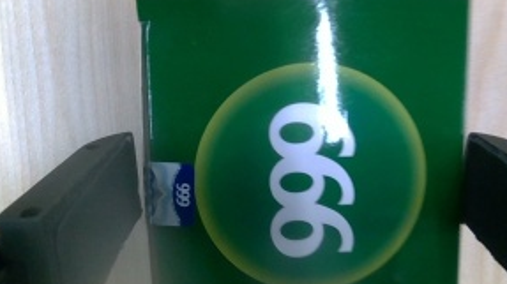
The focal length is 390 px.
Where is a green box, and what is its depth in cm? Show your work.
Position in the image: (304, 85)
Opposite edges: (148, 166), (459, 164)
Apparent size = √((459 - 148)² + (166 - 164)²) = 311 px
True size ≈ 6.6 cm
Distance from the camera = focal length × true size / apparent size = 390 × 6.6 / 311 = 8.3 cm
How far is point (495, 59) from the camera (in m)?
0.159
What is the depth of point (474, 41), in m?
0.159
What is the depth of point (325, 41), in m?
0.077
